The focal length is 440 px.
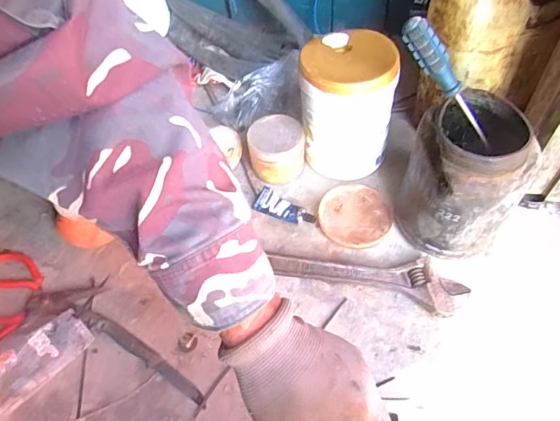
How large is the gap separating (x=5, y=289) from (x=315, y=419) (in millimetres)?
490

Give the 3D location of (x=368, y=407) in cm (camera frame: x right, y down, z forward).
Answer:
(5.8, 12.9, 29.0)

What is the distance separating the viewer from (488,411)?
18.07 inches

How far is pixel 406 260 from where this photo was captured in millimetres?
558

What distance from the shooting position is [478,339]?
501 mm

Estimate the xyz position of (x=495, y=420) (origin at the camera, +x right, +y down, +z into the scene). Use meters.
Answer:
(0.223, 0.217, 0.454)

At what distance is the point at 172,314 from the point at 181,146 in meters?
0.32

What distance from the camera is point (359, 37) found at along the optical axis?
573 mm

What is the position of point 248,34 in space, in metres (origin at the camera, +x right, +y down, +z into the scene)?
(-0.060, -0.339, 0.845)

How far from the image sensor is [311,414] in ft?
0.92

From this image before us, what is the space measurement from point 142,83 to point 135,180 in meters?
0.06

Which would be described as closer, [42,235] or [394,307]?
[394,307]

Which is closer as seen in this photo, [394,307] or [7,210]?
[394,307]

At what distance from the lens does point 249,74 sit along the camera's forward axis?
732 millimetres

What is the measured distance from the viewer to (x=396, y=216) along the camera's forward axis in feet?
1.98

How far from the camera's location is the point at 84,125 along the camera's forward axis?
0.957 ft

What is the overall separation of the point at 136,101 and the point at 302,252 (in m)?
0.35

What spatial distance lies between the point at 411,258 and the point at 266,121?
280 millimetres

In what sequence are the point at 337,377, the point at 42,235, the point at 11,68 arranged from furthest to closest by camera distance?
1. the point at 42,235
2. the point at 337,377
3. the point at 11,68

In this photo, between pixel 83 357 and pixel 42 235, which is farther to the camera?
pixel 42 235

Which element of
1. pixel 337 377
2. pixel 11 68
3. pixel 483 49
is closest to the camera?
pixel 11 68

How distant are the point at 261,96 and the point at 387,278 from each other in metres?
0.37

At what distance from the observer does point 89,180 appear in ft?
0.97
